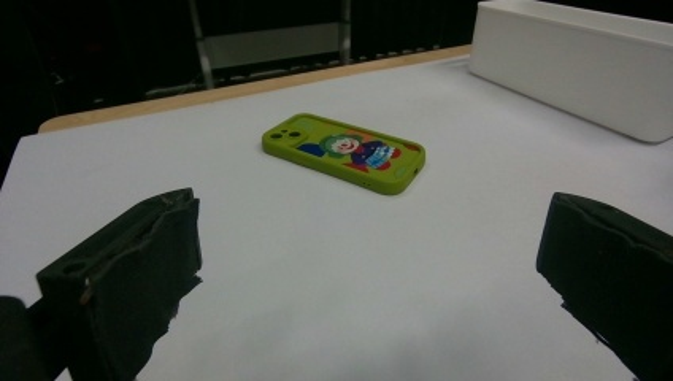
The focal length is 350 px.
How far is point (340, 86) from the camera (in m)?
0.48
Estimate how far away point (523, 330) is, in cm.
19.3
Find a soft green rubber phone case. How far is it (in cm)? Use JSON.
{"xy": [372, 159], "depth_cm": 31.1}
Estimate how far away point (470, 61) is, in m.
0.51
